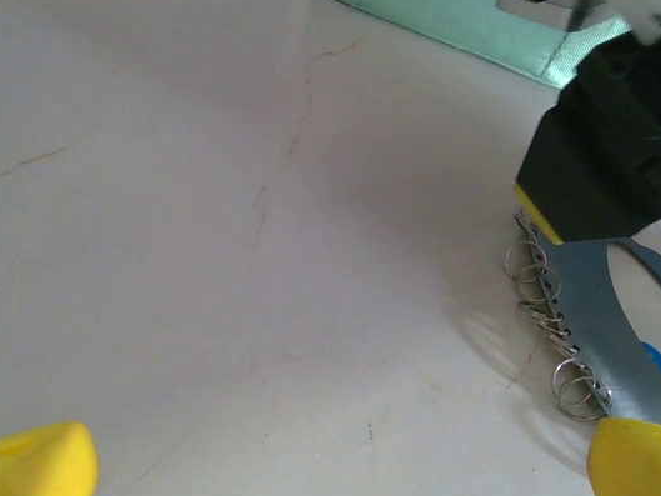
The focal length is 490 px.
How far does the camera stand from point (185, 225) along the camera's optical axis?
0.245 m

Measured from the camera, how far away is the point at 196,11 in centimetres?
34.9

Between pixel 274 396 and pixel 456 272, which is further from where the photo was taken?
pixel 456 272

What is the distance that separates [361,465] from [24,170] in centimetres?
21.2

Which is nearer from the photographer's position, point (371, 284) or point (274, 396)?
point (274, 396)

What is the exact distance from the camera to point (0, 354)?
0.191 meters

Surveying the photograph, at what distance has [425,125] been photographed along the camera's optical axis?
0.336 metres

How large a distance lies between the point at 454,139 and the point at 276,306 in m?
0.181

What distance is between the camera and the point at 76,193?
9.49 inches

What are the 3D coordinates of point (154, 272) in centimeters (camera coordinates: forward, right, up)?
(22.7, -8.1, -1.2)

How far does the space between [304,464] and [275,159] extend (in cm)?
16.6

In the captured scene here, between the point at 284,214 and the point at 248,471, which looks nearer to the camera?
the point at 248,471

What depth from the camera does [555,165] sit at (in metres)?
0.203

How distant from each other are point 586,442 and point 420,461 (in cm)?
8.7

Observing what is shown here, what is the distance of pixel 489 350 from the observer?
0.804ft

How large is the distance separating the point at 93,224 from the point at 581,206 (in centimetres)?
21.9

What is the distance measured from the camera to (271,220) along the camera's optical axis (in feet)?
0.852

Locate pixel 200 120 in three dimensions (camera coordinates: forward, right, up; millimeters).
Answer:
(289, -76, 74)

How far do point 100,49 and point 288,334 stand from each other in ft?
0.713

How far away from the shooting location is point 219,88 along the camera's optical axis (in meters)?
0.309

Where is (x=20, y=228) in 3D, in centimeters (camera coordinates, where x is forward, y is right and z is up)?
(22.4, -14.2, 0.9)

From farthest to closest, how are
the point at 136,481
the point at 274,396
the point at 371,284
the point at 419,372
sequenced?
the point at 371,284 → the point at 419,372 → the point at 274,396 → the point at 136,481

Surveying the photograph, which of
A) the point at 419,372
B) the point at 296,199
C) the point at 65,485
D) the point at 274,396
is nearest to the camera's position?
the point at 65,485
